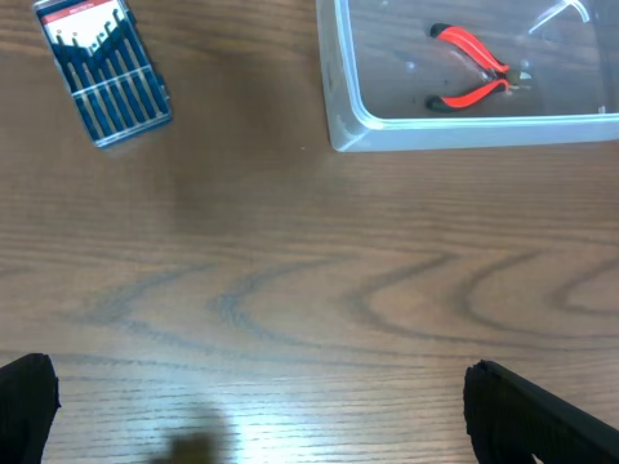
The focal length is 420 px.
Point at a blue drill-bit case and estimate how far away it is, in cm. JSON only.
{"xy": [117, 88], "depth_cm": 34.5}
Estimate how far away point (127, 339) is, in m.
0.333
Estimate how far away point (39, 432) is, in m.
0.090
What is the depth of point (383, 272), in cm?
36.5
